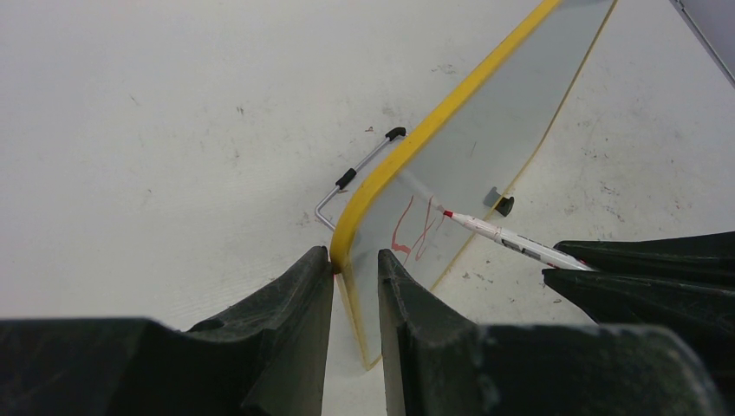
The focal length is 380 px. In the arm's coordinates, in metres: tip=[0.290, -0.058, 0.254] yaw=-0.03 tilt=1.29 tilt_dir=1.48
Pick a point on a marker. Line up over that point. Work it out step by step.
Marker: pixel (534, 250)
Where the gripper would land: (352, 255)
Offset right in the picture ≈ 0.116 m
Offset up in the picture ≈ 0.025 m
Picture right, in the arm's axes = (cos(yaw), sin(yaw)) = (cos(-0.03), sin(-0.03)) = (1.000, -0.030)
Picture up, in the arm's axes = (-sin(yaw), cos(yaw)) = (0.030, 1.000)
Move = offset right * picture right + offset up * picture up = 0.116 * (1.000, -0.030) + 0.025 * (0.030, 1.000) = (0.117, 0.022) m
New position = tip + move = (0.290, -0.058) + (0.117, 0.022) = (0.407, -0.036) m
Length of the move = sqrt(0.117^2 + 0.022^2) = 0.119 m
Lined up already (within 0.02 m)? 0.119 >= 0.02, so no
